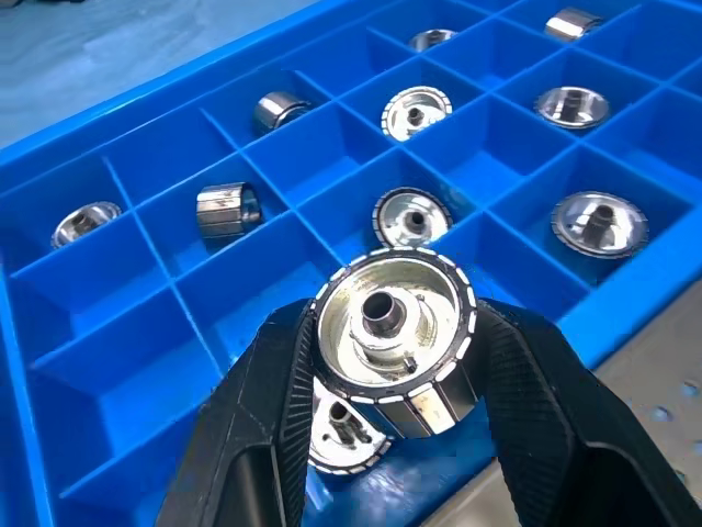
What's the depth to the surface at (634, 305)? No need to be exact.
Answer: 0.11 metres from the camera.
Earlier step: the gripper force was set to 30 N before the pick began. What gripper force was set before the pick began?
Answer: 30 N
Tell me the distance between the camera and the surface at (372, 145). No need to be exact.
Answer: It's about 0.21 metres away.
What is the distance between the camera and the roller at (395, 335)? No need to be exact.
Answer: 0.09 metres from the camera.
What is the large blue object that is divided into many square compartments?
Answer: It is a tray with dividers for holding separate parts.
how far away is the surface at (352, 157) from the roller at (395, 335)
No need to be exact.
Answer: Looks like 0.16 metres.
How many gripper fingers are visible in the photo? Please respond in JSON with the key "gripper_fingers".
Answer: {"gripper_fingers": 2}
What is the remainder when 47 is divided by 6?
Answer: The remainder when 47 is divided by 6 is 5.
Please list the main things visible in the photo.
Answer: Metal cylindrical parts, a blue compartment tray, black gripper fingers, a grey metal surface
